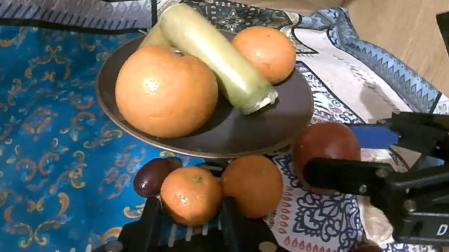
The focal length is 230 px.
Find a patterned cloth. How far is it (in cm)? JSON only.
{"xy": [21, 128], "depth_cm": 15.6}
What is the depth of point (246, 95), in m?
0.163
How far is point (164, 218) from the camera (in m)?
0.127
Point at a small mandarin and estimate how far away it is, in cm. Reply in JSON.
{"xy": [190, 195], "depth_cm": 11.4}
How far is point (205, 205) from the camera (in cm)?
11.5
